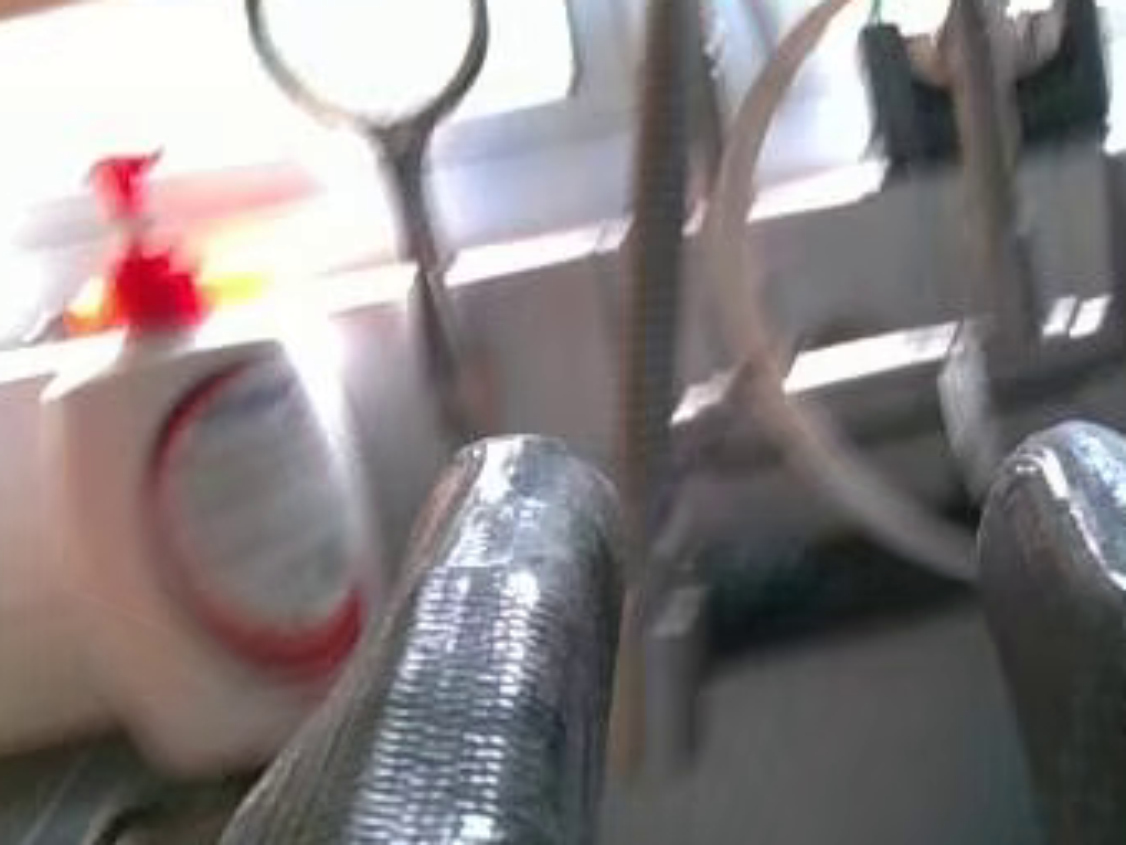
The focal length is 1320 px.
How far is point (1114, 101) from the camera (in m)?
0.494
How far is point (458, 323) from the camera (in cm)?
45.0
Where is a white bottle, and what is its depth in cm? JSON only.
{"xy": [216, 515], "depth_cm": 38.7}
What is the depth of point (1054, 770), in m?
0.084
